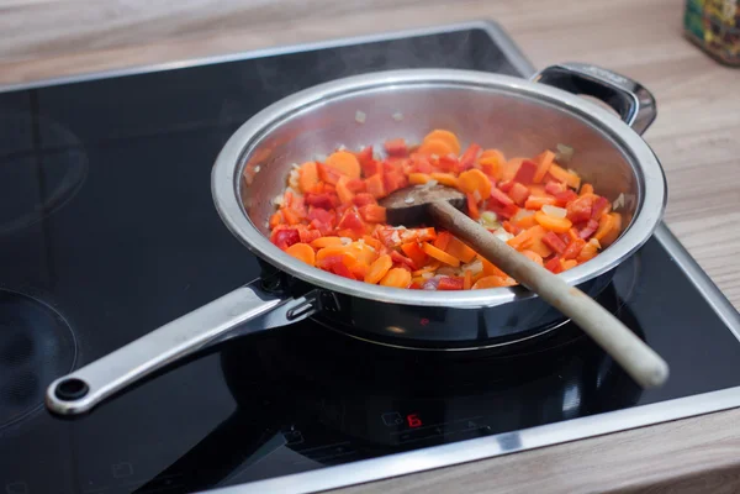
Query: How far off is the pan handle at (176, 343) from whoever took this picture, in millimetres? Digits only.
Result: 675
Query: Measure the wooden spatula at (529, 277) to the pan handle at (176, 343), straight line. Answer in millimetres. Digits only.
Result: 197
